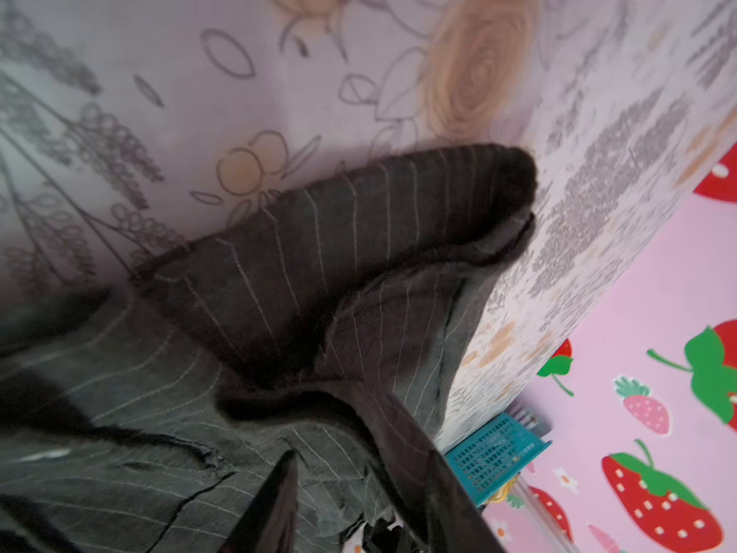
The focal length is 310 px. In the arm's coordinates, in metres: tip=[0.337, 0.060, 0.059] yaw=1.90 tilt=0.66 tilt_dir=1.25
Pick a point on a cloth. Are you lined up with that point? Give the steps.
Cloth: pixel (101, 400)
Going straight down, the gripper lands at: (360, 469)
Error right in the image ≈ -0.048 m
Error up in the image ≈ 0.035 m
Image right, in the arm's axes = (cos(yaw), sin(yaw)) = (cos(1.90), sin(1.90)) = (-0.323, 0.946)
Image up, in the arm's axes = (-sin(yaw), cos(yaw)) = (-0.946, -0.323)
Move = error right × image right + error up × image up = -0.048 × (-0.323, 0.946) + 0.035 × (-0.946, -0.323) = (-0.018, -0.057) m
Goal = tip + move = (0.337, 0.060) + (-0.018, -0.057) = (0.319, 0.003) m
Distance to move = √((-0.018)² + (-0.057)²) = 0.060 m
Lined up (within 0.02 m)? 0.060 ≥ 0.02, so no
